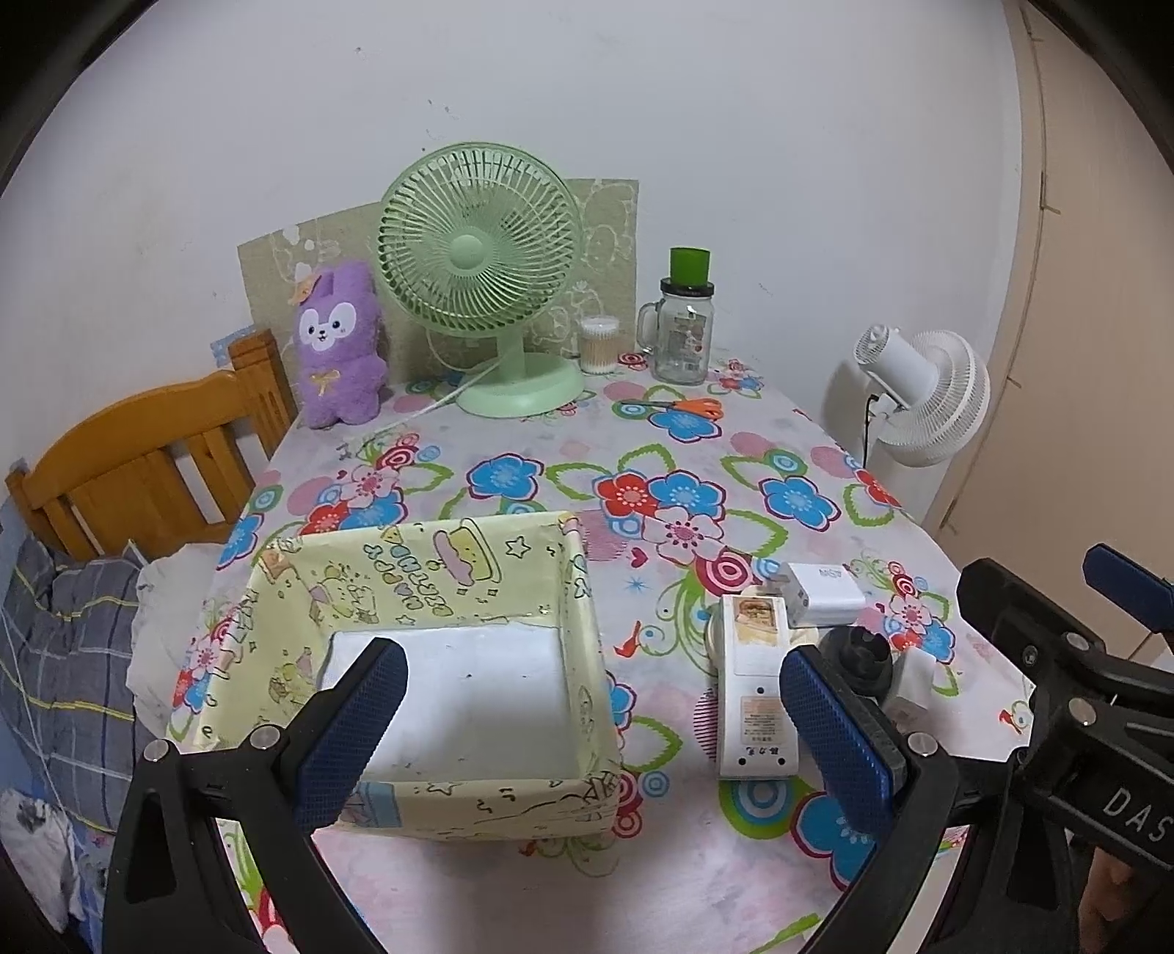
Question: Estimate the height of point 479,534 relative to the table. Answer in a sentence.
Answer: It's 8.8 cm up.

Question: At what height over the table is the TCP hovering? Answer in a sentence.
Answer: The drop is 14.7 cm.

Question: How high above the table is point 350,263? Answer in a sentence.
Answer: Its height is 20.4 cm.

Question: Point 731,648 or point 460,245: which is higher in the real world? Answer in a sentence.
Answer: Point 460,245 is higher.

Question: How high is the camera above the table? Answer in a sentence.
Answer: It's 25.9 cm up.

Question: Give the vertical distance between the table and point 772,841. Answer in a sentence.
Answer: Its height is 0.0 cm.

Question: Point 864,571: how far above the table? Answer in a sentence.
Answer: It's 0.0 cm up.

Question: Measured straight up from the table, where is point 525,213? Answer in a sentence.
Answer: Its height is 24.2 cm.

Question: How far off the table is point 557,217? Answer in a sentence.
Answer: Its height is 23.4 cm.

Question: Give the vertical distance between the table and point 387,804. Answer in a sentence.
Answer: Its height is 9.5 cm.

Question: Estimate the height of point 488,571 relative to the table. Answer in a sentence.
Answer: It's 6.2 cm up.

